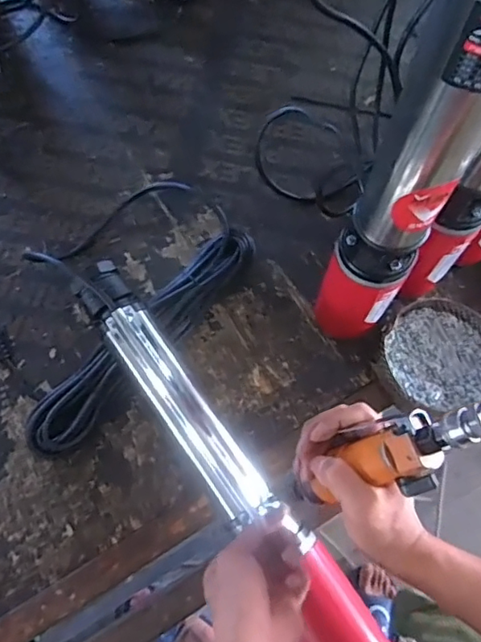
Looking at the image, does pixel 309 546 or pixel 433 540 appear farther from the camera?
pixel 309 546

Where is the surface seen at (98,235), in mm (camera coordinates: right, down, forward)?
(-186, -113, 708)

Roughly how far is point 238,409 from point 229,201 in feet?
0.928

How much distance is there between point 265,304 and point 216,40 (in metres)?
0.457

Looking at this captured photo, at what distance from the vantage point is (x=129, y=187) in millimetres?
742

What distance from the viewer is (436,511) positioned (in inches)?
55.04

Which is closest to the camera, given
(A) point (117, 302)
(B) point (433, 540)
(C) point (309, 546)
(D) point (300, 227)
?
(B) point (433, 540)

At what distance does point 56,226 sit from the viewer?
71.7cm

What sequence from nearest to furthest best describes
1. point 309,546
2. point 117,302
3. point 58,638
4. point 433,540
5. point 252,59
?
point 433,540
point 309,546
point 117,302
point 252,59
point 58,638

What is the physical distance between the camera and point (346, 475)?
39.7cm

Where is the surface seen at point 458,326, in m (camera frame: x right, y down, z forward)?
(0.268, 0.006, 0.662)

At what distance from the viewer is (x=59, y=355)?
2.176 feet

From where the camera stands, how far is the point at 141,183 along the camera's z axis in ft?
2.444

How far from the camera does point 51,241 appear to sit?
0.704 metres

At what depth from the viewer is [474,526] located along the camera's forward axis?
138.4 centimetres

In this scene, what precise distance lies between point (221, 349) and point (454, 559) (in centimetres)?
35.0

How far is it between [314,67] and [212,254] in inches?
14.77

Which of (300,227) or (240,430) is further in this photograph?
(300,227)

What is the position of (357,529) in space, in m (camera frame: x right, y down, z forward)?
(0.086, 0.153, 0.398)

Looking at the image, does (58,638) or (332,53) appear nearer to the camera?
(332,53)

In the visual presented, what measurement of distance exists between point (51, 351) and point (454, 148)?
0.505 metres

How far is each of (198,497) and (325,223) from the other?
1.273 feet

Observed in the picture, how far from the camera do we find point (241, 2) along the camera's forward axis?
863 millimetres
